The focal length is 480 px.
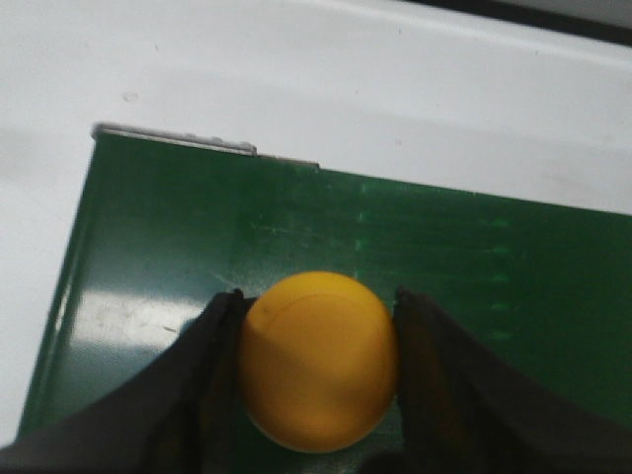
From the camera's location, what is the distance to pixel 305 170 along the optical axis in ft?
0.816

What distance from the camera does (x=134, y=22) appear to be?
32.8 cm

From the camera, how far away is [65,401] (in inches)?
8.10

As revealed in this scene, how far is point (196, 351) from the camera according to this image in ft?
0.297

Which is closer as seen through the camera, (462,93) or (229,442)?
(229,442)

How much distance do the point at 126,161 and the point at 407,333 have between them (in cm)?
17.4

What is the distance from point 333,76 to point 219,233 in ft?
0.533

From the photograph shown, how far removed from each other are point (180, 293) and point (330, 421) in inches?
5.27

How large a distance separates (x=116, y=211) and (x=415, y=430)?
0.575ft

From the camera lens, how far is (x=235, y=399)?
119 mm

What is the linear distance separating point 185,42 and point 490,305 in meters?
0.254

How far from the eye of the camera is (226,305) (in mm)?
111

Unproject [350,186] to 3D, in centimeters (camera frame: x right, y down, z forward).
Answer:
(1.7, -1.5, 25.1)

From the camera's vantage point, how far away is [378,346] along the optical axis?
0.377ft

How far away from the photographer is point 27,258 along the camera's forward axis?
279 millimetres

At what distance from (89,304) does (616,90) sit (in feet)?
1.296

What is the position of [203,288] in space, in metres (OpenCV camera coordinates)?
(-0.053, 0.035, 0.227)

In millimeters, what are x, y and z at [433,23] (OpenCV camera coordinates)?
(88, -145, 368)

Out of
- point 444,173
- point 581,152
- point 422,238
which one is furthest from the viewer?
point 581,152

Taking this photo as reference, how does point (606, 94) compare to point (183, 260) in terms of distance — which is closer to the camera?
point (183, 260)

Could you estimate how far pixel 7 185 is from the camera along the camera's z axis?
0.287m

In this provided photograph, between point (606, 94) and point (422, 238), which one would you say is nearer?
point (422, 238)

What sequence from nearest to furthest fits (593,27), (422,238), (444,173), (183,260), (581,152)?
(183,260)
(422,238)
(444,173)
(581,152)
(593,27)
